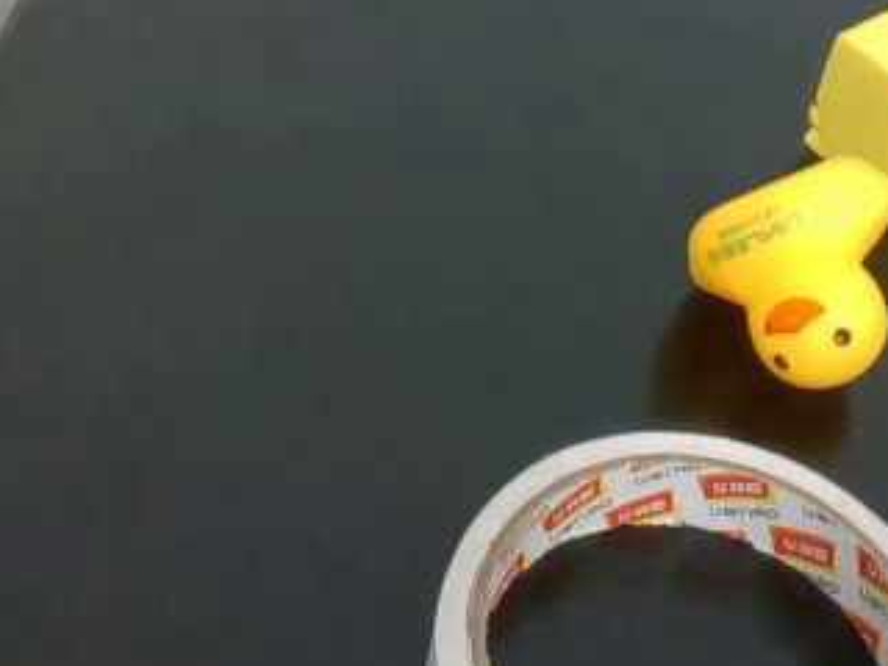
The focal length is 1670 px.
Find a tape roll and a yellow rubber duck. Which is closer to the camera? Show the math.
Tape roll: at (714, 484), depth ≈ 32.8 cm
Yellow rubber duck: at (781, 253), depth ≈ 37.4 cm
Comparison: 32.8 < 37.4
Closer to the camera: tape roll
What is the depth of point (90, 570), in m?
0.305
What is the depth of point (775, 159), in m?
0.436
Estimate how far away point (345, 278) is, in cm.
37.4
